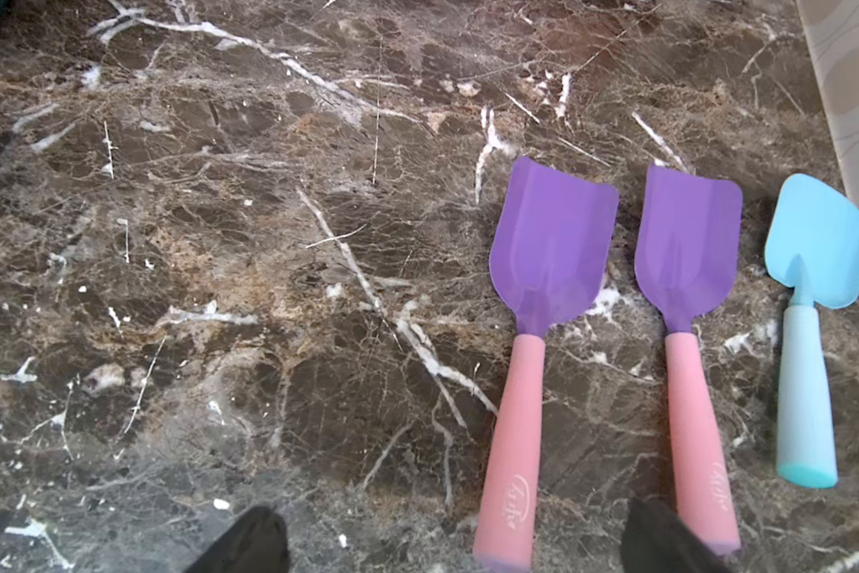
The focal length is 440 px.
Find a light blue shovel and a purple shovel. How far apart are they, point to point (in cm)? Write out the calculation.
Light blue shovel: at (819, 231), depth ≈ 29.6 cm
Purple shovel: at (555, 228), depth ≈ 25.6 cm
Offset across the image ≈ 18.8 cm
Depth offset = 29.6 − 25.6 = 4.0 cm
Straight-line distance = √(offset across the image² + depth offset²) = √(18.8² + 4.0²) = 19.2 cm
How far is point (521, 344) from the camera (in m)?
0.236
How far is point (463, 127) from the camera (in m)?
0.290
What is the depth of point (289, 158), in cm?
25.8
